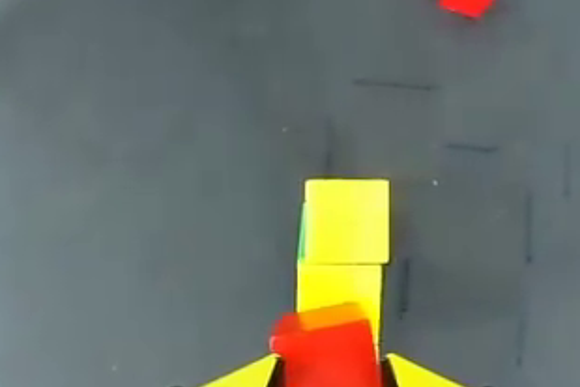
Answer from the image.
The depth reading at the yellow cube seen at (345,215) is 140 mm.
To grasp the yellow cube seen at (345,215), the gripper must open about 30 mm.
